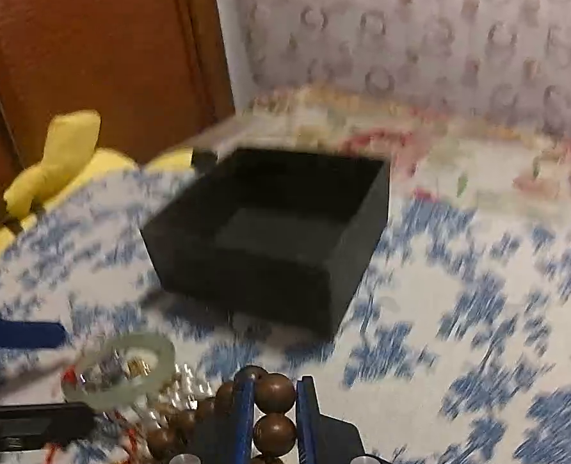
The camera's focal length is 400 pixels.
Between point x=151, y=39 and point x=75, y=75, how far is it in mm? 312 mm
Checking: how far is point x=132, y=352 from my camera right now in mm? 217 mm
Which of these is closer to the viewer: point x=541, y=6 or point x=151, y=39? point x=151, y=39
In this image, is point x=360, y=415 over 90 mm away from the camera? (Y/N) Y
